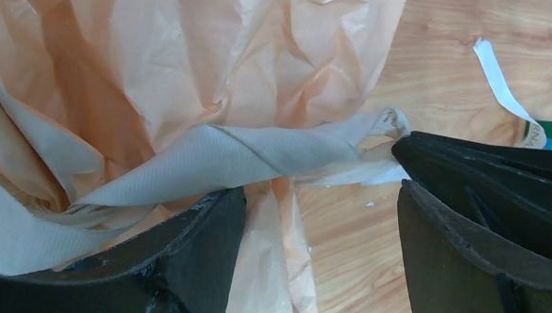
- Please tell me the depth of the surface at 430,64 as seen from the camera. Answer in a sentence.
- Seen from the camera, the surface at 430,64 lies at a depth of 12.0 inches.
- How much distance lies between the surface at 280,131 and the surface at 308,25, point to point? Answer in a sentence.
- The real-world distance between the surface at 280,131 and the surface at 308,25 is approximately 1.9 inches.
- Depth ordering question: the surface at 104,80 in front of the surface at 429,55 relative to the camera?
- Yes.
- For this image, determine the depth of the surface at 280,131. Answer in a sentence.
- Measured from the camera, the surface at 280,131 is 5.4 inches away.
